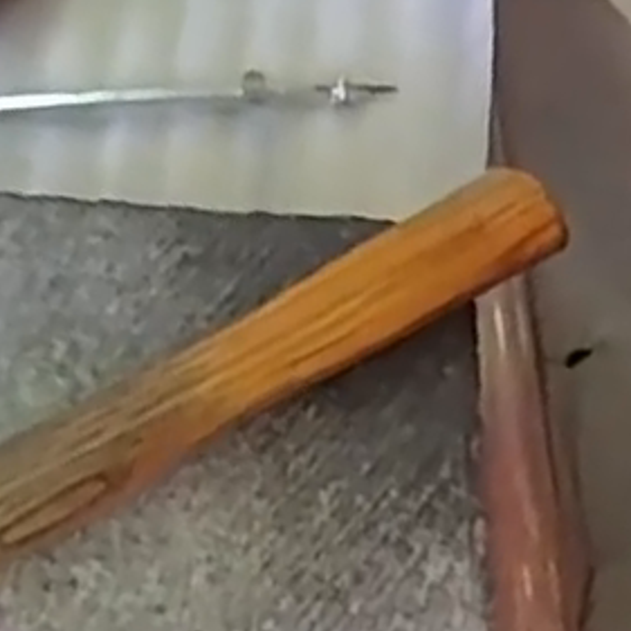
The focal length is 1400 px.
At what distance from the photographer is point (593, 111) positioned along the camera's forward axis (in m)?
0.475

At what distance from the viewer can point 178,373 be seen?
24.8cm

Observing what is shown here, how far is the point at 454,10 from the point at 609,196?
0.344ft

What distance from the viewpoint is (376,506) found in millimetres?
258

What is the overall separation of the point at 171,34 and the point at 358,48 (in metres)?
0.048

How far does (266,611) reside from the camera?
24.8cm

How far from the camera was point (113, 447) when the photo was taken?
0.239 m

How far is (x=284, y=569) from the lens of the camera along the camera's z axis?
251 millimetres

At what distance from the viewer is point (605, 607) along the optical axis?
0.358 metres

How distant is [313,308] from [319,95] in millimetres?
110

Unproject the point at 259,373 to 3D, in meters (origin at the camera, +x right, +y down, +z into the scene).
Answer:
(-0.010, 0.010, 0.250)

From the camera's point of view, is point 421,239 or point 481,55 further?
point 481,55

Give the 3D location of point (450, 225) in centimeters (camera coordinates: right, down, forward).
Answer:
(2.5, -1.7, 26.6)

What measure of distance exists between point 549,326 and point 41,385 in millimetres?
188

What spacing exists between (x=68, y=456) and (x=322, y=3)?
0.172m

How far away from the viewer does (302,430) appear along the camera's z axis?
0.262 metres

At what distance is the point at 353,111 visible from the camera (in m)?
0.354

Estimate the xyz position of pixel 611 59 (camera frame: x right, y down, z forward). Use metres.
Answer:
(0.103, -0.089, 0.497)

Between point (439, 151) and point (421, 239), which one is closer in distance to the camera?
point (421, 239)
